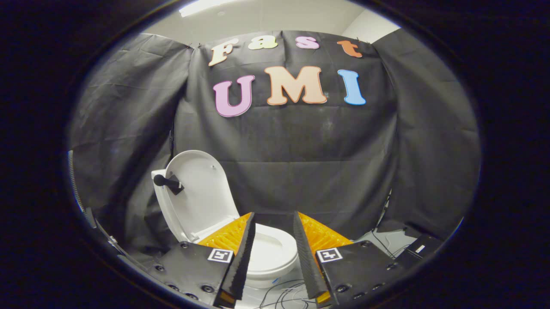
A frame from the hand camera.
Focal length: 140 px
**Could you estimate how far point column 273, row 187 is from the camera?**
approx. 82.7 cm

**Does point column 338, row 226 lie beyond 33 cm of the camera? Answer yes or no.**
yes

**Let me know the depth of point column 258, row 130.**
approx. 79.6 cm

**For this image, determine the depth of point column 343, row 142.**
approx. 74.1 cm

